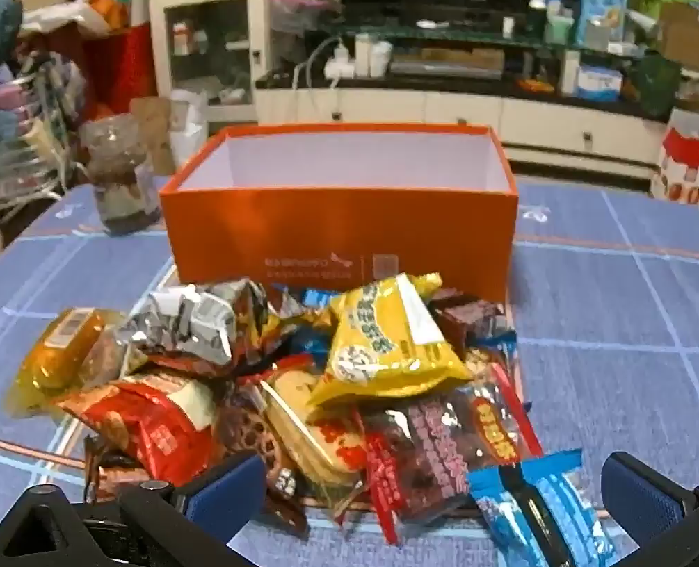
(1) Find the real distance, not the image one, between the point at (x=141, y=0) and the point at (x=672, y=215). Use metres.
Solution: 1.94 m
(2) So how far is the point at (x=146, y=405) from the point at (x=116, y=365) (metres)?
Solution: 0.09 m
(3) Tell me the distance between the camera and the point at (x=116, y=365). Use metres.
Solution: 0.36 m
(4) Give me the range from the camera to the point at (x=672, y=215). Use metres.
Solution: 0.58 m
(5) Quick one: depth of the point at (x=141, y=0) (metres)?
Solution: 1.68 m
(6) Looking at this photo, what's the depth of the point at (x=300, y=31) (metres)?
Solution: 1.71 m
